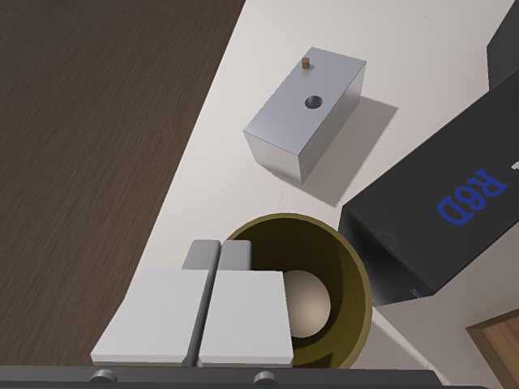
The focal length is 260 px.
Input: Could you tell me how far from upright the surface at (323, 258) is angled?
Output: 7 deg
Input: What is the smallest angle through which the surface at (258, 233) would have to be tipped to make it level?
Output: 83 deg
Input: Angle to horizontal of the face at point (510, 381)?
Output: 89 deg
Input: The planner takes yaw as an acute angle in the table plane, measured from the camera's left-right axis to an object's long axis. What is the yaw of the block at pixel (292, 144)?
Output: 54 deg
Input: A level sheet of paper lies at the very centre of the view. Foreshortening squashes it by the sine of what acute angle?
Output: 62 deg
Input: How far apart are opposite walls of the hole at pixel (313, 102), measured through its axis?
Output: 1.6 centimeters
